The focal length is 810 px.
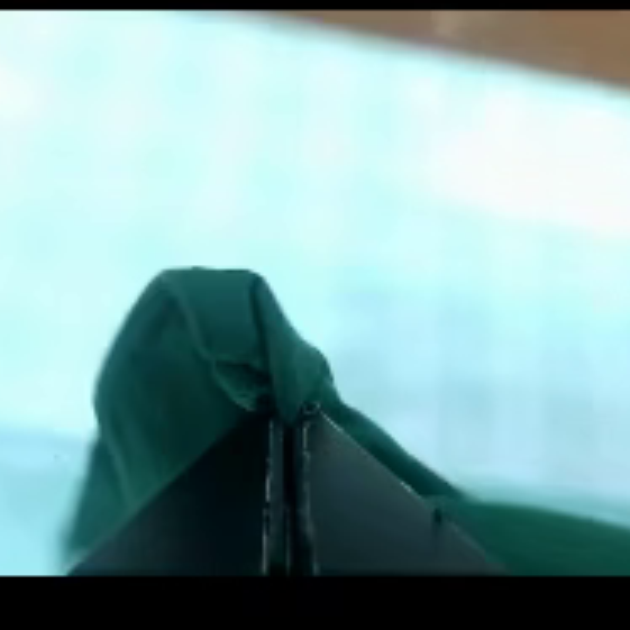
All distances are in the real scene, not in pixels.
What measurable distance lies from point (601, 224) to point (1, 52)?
47.3 cm

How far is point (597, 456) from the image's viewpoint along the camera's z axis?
1.858 feet

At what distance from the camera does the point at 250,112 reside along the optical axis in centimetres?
60.7

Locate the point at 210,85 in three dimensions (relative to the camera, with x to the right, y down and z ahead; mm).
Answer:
(-79, -173, 607)

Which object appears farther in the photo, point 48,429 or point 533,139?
point 533,139

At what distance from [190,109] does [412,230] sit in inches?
7.38

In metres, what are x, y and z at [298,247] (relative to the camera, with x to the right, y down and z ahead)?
(-0.012, -0.048, 0.576)

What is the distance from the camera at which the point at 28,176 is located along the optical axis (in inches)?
21.39

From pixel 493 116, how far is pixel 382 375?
25.4cm

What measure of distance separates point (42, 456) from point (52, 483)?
17 mm

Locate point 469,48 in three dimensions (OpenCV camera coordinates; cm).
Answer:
(12.7, -21.8, 66.3)

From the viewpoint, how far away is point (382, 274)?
583 millimetres

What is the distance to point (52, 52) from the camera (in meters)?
0.585

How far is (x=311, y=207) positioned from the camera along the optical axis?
592mm

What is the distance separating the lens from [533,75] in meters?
0.683

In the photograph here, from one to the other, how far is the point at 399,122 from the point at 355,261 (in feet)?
0.430

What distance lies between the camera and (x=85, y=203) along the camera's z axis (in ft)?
1.794

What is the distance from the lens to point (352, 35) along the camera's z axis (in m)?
0.652

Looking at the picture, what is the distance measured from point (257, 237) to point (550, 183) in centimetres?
24.8
